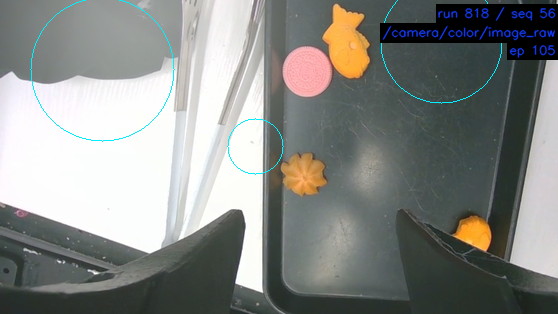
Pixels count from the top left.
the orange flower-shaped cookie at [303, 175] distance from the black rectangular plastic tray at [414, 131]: 4.5 inches
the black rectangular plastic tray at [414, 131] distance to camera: 12.5 inches
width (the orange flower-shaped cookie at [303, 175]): 1.6 inches
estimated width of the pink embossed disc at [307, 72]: 1.8 inches
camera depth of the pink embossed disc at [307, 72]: 11.9 inches
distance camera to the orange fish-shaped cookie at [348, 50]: 11.3 inches
